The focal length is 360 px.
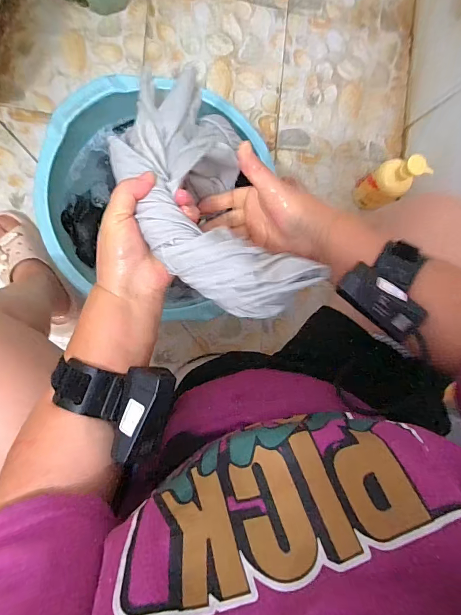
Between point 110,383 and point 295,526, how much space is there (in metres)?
0.160

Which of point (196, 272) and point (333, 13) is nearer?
point (196, 272)

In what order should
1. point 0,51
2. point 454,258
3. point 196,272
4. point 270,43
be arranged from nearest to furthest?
point 196,272 → point 454,258 → point 0,51 → point 270,43

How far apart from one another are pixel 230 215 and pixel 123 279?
6.17 inches

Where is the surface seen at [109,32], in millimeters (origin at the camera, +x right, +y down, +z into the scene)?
(-252, -569, 752)

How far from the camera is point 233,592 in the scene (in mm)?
173

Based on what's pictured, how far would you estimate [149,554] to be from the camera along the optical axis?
7.03 inches

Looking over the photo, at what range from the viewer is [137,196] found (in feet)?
0.964

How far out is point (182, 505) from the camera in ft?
0.662

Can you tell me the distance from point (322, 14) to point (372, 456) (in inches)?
39.11

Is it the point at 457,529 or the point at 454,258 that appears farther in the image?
the point at 454,258

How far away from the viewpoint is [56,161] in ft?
1.917

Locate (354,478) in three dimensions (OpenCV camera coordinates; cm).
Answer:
(6.8, 9.3, 19.8)

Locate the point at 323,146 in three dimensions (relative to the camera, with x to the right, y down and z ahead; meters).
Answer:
(0.215, -0.372, 0.839)

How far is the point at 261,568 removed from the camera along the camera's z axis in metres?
0.183

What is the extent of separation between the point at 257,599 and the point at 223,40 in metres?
0.946

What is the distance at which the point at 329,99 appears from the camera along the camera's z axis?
837 millimetres

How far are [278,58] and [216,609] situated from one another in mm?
959

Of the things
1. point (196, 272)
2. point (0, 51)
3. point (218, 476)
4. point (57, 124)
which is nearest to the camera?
point (218, 476)

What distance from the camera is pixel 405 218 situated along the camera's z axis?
41.2 cm

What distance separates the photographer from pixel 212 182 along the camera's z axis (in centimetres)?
38.7

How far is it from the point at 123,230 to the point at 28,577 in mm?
230
